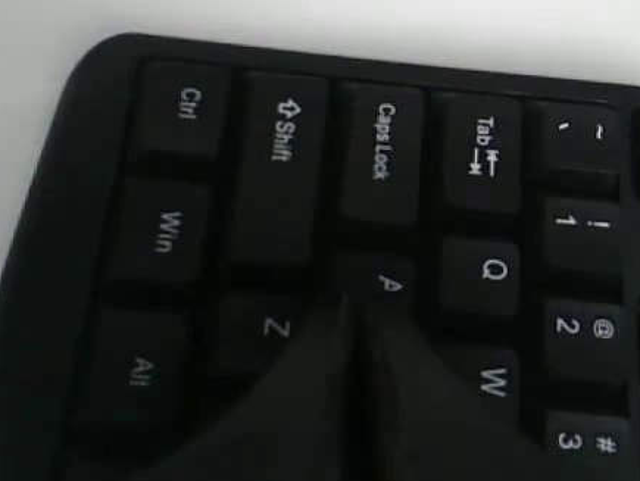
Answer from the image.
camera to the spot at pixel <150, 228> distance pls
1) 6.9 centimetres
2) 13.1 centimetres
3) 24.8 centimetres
2
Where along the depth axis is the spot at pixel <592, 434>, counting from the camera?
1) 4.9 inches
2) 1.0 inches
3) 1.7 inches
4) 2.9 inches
1
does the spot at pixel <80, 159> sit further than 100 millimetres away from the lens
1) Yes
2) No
1
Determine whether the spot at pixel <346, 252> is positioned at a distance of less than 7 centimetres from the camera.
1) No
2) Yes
1
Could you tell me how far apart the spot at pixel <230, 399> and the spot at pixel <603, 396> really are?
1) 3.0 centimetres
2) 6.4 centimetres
2
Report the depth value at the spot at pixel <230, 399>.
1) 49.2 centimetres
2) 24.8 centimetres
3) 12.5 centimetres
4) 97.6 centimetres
3
